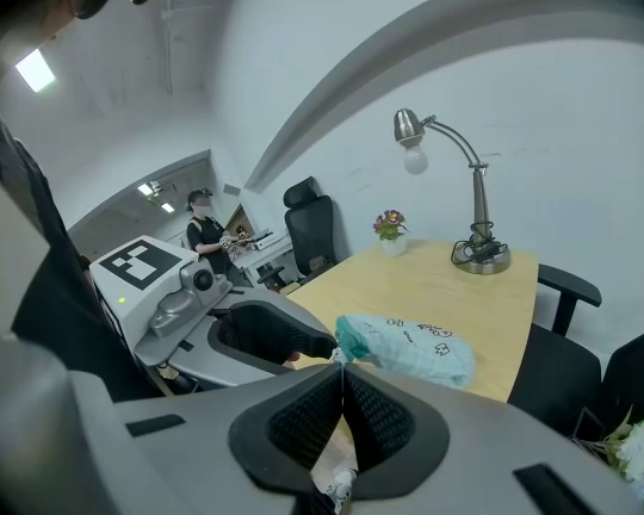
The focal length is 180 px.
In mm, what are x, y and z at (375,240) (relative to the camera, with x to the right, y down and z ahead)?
(330, -112, 1089)

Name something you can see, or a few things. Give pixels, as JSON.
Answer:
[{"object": "pouch", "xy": [407, 347]}, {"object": "person", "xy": [208, 228]}]

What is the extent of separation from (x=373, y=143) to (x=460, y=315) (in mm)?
825

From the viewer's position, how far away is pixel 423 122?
27.0 cm

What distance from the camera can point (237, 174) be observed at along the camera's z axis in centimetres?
224.6

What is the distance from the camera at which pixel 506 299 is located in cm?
24.1

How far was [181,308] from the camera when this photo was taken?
11.7 cm

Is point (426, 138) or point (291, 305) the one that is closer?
point (291, 305)

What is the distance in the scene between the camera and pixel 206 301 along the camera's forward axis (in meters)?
0.139

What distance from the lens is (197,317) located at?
0.124 metres

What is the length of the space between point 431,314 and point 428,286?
0.317 ft

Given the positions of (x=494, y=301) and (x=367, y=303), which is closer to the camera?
(x=494, y=301)

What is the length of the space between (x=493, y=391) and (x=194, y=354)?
322 mm

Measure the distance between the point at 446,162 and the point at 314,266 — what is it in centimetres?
103.3

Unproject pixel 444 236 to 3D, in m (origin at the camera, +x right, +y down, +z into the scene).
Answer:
(0.546, -0.105, 0.699)

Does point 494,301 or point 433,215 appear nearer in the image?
point 494,301

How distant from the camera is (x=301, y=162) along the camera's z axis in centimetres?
129.7

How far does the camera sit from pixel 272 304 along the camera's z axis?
158 millimetres
